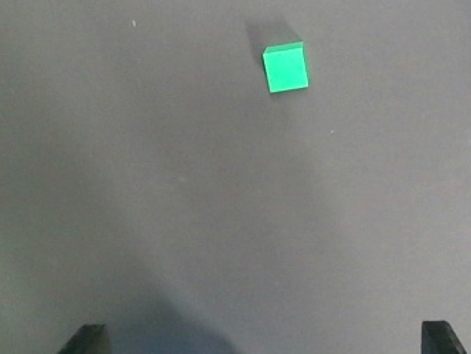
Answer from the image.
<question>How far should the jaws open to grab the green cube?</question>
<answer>I'd estimate 3.5 cm.</answer>
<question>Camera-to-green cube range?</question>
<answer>It's roughly 46.7 cm from the lens.</answer>
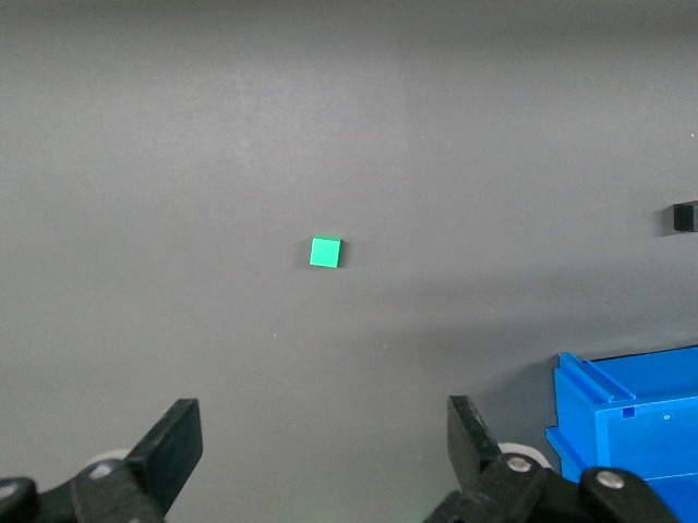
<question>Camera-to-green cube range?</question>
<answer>It's roughly 54.8 cm from the lens.</answer>
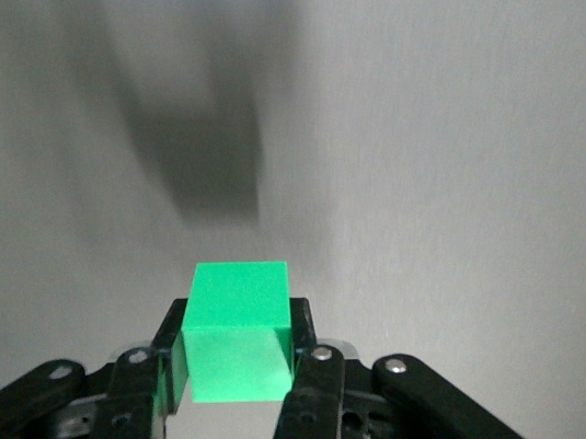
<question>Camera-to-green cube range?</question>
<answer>It's roughly 13.0 cm from the lens.</answer>
